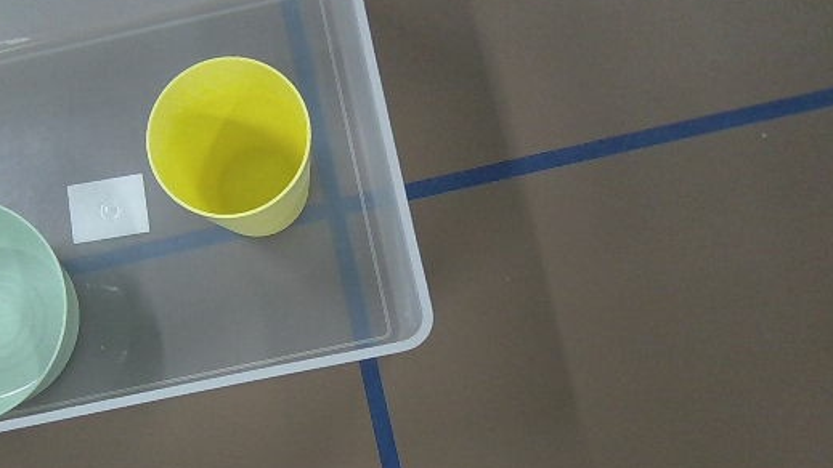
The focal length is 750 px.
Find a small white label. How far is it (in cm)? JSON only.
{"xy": [108, 207], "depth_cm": 42.9}
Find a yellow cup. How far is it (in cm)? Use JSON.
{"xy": [228, 135], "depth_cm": 40.6}
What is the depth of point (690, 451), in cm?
39.7
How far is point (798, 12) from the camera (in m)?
0.419
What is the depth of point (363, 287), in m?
0.416
